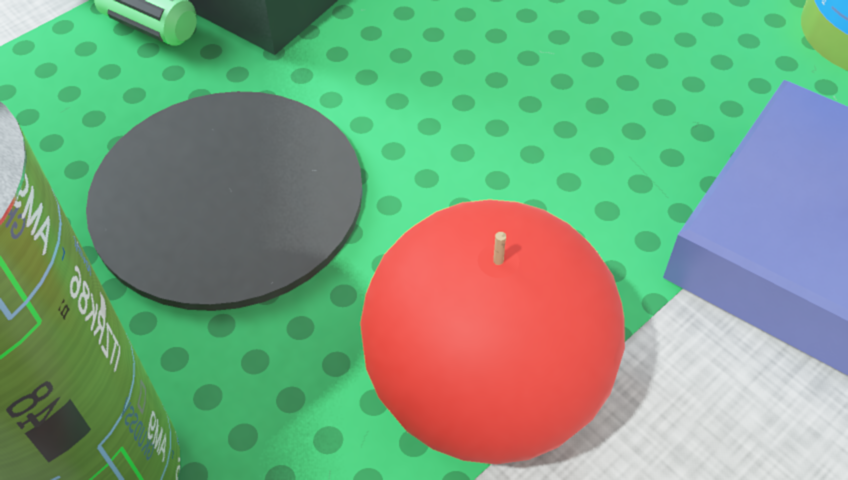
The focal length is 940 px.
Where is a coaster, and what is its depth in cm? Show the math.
Position in the image: (224, 200)
Edges: (94, 244), (356, 157)
Size in pixels = sqrt((356 - 94)^2 + (244 - 157)^2) = 276 px
Real size: about 9.2 cm
Distance from the camera = focal length * real size / size in pixels = 940 * 9.2 / 276 = 31.3 cm
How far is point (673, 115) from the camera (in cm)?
34.7
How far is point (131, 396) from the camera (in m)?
0.221
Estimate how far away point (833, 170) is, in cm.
29.5
